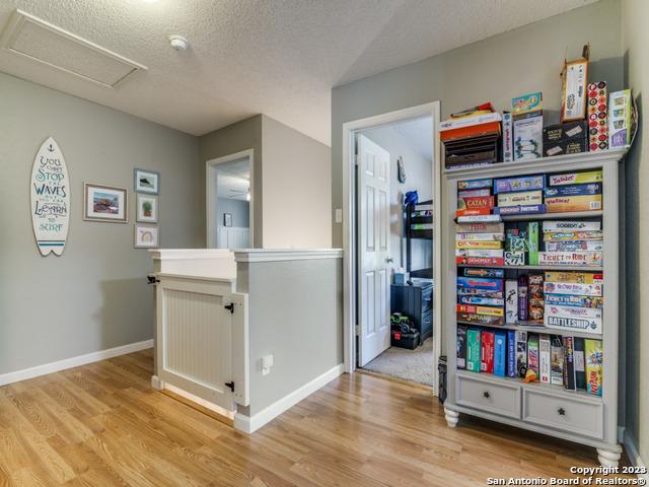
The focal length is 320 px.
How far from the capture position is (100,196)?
3.07 meters

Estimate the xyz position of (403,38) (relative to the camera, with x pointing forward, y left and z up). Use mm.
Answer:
(2105, -520, 1358)

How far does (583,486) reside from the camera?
4.58 feet

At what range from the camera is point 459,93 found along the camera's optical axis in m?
2.20

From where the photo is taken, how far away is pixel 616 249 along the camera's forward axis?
149 cm

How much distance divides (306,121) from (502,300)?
2698 mm

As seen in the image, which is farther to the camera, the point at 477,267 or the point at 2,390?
the point at 2,390

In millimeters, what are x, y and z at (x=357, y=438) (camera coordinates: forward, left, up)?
(1766, -183, -1083)

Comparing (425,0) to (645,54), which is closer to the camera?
(645,54)

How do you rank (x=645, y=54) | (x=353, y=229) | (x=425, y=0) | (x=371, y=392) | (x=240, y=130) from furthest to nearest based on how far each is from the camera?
1. (x=240, y=130)
2. (x=353, y=229)
3. (x=371, y=392)
4. (x=425, y=0)
5. (x=645, y=54)

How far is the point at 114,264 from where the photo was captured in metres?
3.17

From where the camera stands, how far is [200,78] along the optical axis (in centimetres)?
262

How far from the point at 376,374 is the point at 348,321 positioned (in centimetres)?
49

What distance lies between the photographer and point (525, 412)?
1665 mm

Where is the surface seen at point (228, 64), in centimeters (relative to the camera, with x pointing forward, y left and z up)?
(241, 73, 135)

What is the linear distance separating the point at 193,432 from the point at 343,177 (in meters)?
2.09

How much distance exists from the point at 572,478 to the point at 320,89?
9.89 ft

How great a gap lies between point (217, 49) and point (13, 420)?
107 inches

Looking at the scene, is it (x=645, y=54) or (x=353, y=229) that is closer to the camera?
(x=645, y=54)

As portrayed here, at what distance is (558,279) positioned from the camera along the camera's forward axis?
1644mm

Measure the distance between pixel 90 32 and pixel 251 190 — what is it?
1.75 m

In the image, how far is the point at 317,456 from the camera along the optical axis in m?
1.62

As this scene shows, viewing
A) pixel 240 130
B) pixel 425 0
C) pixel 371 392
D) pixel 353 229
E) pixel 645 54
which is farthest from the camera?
pixel 240 130
